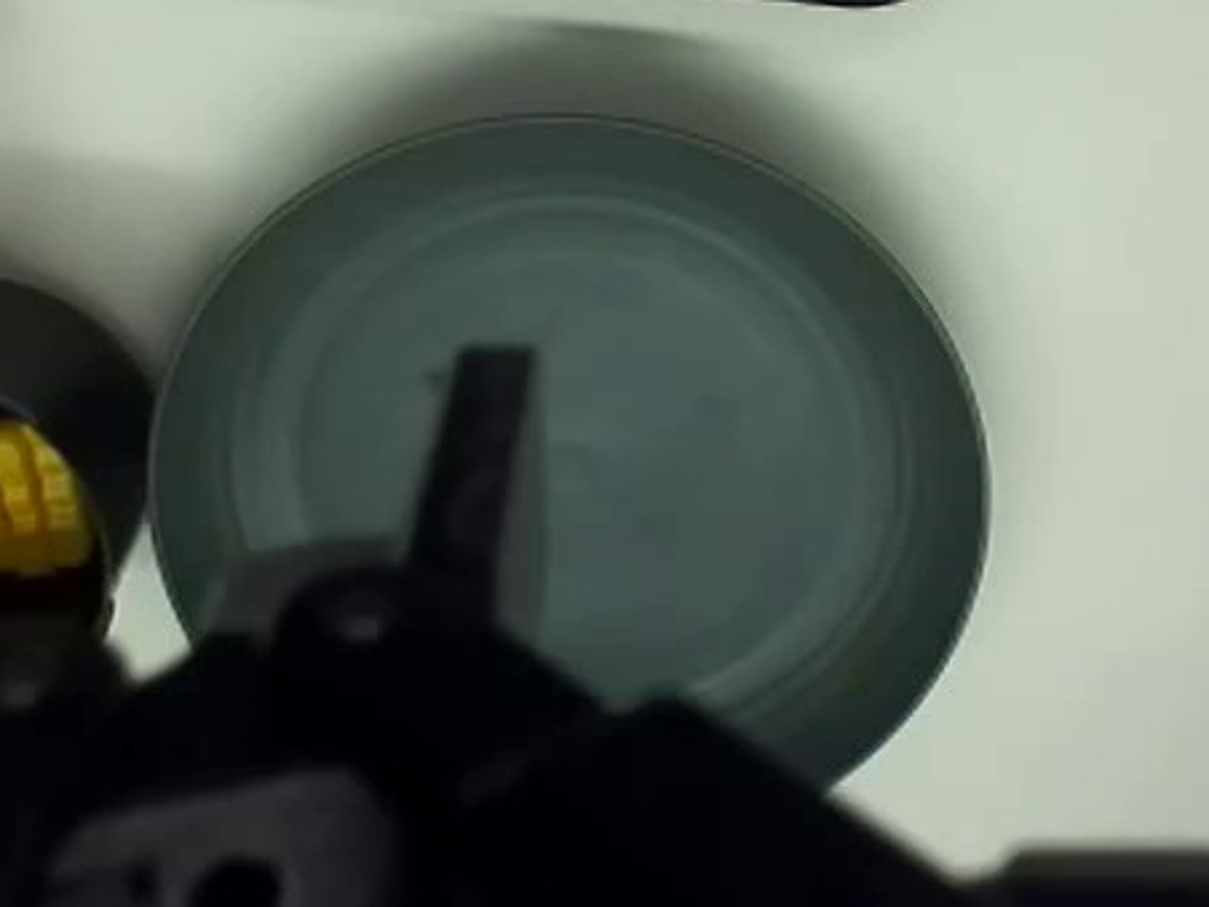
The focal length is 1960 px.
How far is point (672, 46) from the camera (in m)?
0.569
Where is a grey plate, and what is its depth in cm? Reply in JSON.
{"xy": [752, 397], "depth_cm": 60.0}
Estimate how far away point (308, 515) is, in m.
0.612
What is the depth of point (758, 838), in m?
0.089
